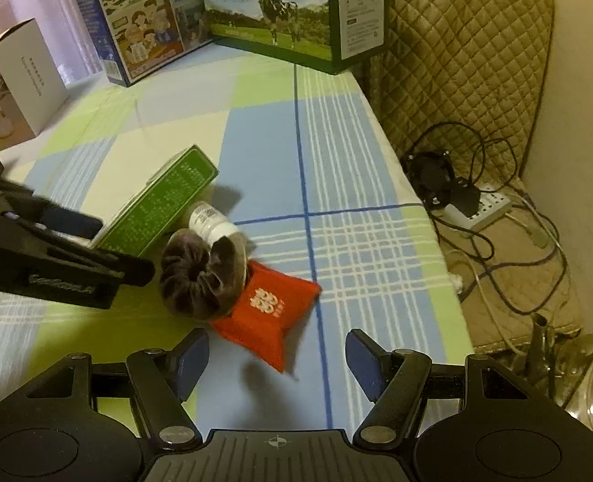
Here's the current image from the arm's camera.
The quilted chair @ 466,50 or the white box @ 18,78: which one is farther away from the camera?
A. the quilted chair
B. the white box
A. the quilted chair

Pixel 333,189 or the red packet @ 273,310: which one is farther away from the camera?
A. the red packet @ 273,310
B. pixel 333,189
B. pixel 333,189

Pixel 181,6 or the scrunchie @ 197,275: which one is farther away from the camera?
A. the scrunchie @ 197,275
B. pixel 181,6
B. pixel 181,6

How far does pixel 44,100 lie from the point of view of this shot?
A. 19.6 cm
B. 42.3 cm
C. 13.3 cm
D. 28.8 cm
B. 42.3 cm

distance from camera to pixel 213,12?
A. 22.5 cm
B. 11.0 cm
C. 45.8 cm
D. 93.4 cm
C. 45.8 cm

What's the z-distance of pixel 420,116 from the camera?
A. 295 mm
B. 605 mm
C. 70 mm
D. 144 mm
B. 605 mm

